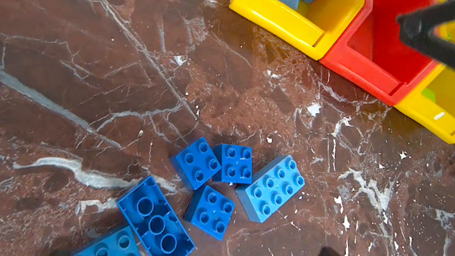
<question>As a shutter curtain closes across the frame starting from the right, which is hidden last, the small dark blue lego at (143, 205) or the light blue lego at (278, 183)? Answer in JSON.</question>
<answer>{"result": "the small dark blue lego"}</answer>
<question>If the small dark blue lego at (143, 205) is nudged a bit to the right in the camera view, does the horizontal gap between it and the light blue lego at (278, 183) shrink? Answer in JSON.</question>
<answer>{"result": "yes"}</answer>
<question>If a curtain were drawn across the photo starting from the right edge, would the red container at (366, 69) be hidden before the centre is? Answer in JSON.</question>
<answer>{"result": "yes"}</answer>
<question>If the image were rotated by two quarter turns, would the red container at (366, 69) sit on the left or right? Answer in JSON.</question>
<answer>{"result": "left"}</answer>
